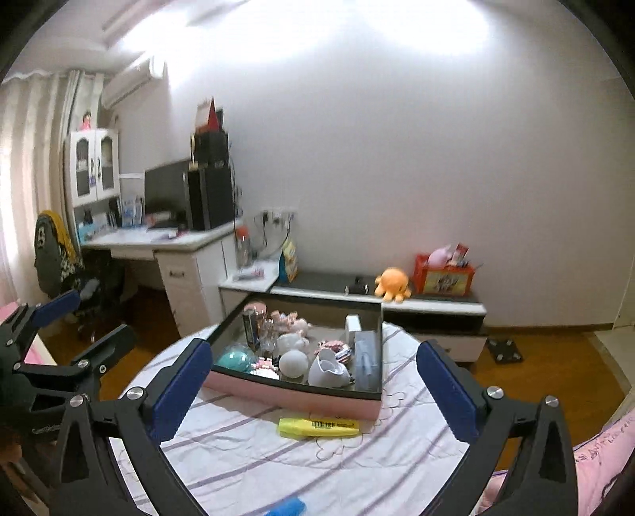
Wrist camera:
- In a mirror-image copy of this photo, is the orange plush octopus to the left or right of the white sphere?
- left
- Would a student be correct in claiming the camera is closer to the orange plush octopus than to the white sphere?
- no
